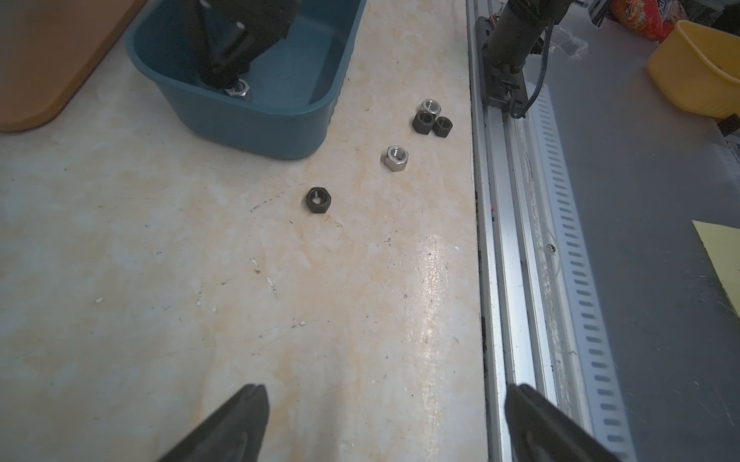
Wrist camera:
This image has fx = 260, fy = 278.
With the gripper as reference, the black nut at pixel (317, 198) sits to the left.
Measured left/right from the fingertips, the silver nut at pixel (430, 104) sits 6.5 cm to the right.
Measured from the fingertips, the silver-grey nut at pixel (397, 156) is 23.7 cm away.
Relative to where the jaws point in the wrist view, the silver nut at pixel (430, 104) is 8.8 cm up.
Looking down the gripper's axis, the fingertips are behind the black nut at pixel (317, 198) by 17.6 cm.
In the end effector frame, the vertical misalignment between the approach axis and the black nut at pixel (317, 198) is 1.4 cm up.
